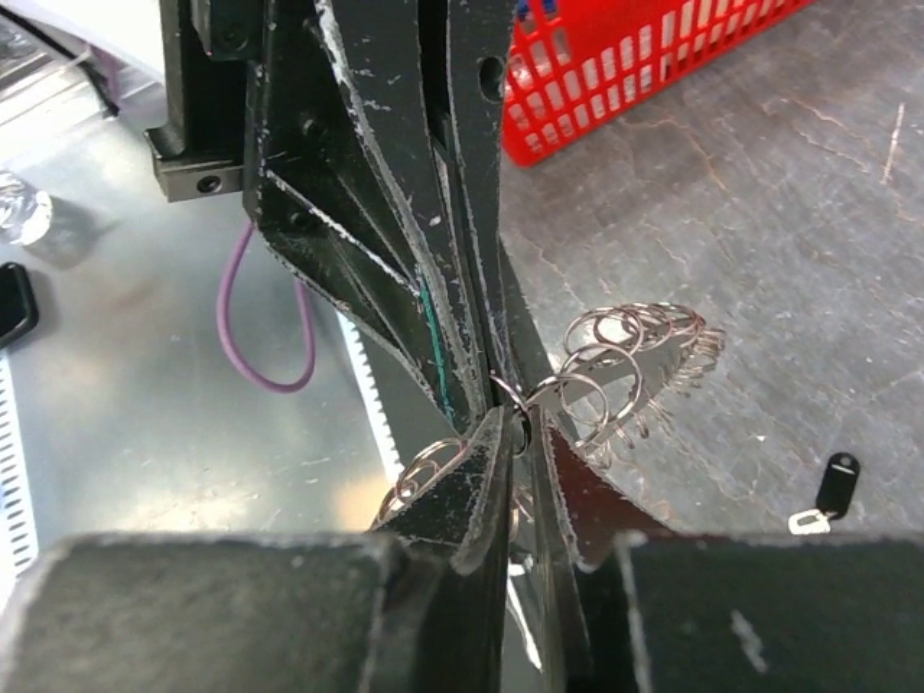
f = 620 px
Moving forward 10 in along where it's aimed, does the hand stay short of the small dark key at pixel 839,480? no
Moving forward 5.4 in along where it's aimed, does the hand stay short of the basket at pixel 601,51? yes
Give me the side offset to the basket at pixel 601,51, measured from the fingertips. 54 mm right
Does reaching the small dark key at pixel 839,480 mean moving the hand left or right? right
